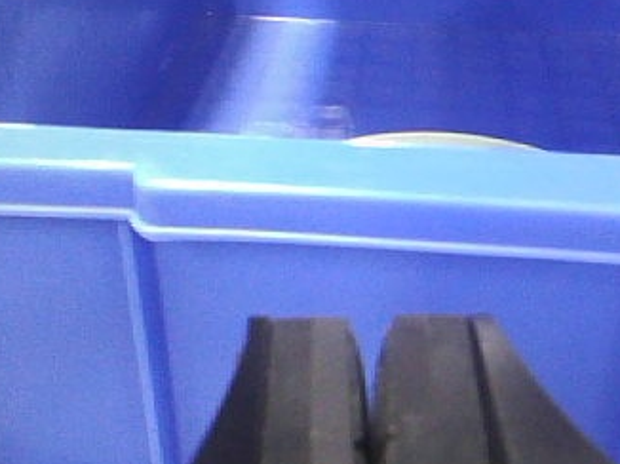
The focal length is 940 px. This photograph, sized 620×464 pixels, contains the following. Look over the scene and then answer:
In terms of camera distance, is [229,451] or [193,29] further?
[193,29]

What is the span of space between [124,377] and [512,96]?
1.228ft

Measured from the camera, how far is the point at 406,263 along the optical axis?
0.760 feet

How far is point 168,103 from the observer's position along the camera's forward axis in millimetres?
565

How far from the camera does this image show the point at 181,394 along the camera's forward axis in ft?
0.91

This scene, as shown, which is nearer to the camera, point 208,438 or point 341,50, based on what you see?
point 208,438

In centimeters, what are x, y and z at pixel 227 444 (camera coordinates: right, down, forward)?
(-0.8, 1.9, 9.1)

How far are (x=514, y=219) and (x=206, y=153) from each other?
73 mm

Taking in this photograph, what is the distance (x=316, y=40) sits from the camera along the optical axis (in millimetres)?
648

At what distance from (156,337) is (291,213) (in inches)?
2.55

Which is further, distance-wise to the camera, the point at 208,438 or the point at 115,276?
the point at 115,276

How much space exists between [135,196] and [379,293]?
0.07 meters

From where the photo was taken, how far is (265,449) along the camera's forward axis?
0.296 feet

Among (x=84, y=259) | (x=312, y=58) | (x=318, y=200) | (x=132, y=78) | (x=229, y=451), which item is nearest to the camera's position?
(x=229, y=451)

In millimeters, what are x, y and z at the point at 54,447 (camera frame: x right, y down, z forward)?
(-76, 64, 300)

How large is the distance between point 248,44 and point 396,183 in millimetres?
450

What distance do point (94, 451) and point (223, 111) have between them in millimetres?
307

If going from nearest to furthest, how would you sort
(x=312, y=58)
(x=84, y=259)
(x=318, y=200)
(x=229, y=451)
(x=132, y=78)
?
(x=229, y=451)
(x=318, y=200)
(x=84, y=259)
(x=132, y=78)
(x=312, y=58)

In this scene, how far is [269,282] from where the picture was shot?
0.24m

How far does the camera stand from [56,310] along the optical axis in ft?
0.86

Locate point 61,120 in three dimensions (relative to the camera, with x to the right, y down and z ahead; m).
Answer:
(-0.110, -0.050, 0.428)

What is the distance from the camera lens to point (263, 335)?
109 mm

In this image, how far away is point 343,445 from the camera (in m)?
0.09
